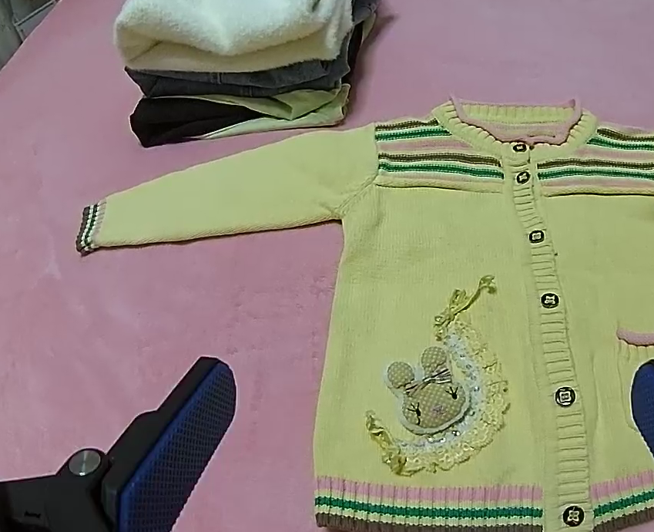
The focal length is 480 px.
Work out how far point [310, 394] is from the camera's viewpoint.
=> The camera is 31.6 cm from point [310, 394].
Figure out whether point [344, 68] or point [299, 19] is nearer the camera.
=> Point [299, 19].
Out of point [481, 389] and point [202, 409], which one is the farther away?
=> I'd go with point [481, 389].
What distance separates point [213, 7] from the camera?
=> 45.0 cm from the camera.
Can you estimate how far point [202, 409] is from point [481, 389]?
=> I'd say 22.2 cm.
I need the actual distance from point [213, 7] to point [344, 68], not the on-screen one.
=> ~16.4 cm
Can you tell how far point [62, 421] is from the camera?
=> 34.5 cm or so.
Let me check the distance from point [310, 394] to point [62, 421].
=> Looks like 22.6 cm.
